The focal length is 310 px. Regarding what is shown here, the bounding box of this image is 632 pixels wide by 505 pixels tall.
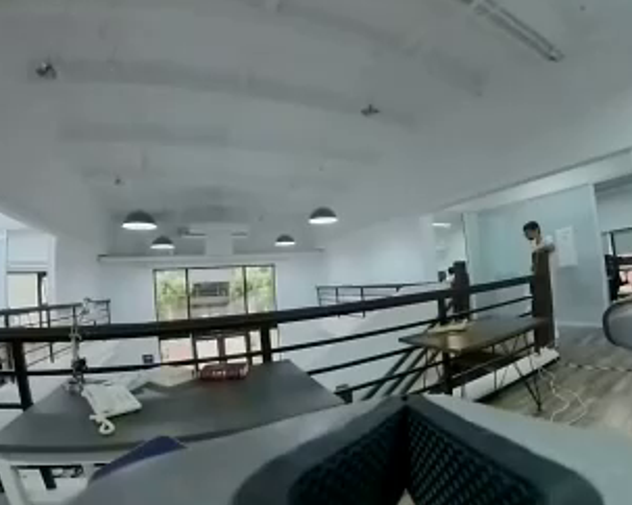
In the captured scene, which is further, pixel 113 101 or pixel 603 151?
pixel 113 101

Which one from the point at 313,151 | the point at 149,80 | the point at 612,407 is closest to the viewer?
the point at 612,407

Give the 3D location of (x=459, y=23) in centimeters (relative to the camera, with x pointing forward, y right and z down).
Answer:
(255.6, 136.0, -238.2)

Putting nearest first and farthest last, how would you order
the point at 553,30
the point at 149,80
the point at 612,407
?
1. the point at 612,407
2. the point at 553,30
3. the point at 149,80

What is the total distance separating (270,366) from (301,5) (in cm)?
305.9

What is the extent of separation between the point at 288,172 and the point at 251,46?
10.957 ft

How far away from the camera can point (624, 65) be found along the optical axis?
184.5 cm

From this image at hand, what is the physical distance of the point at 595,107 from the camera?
2217mm

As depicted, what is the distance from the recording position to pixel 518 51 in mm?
2747

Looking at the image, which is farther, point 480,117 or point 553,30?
point 480,117

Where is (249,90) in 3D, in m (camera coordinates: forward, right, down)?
(3.898, -0.930, -2.071)

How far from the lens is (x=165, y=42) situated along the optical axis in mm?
3026

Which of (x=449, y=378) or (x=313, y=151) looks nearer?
(x=449, y=378)

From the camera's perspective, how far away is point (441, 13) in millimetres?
2468

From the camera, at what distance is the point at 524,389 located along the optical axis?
2.347 meters

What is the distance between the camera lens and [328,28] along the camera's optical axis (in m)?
2.853

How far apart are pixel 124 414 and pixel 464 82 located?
4.465 m

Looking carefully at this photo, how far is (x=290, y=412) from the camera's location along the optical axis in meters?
1.050

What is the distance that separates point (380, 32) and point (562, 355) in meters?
4.268

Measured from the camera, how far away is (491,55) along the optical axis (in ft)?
9.658

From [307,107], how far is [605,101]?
3.799 m

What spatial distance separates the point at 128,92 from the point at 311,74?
245.8cm

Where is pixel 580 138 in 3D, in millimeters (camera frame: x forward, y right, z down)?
(2421, 2705, -1219)
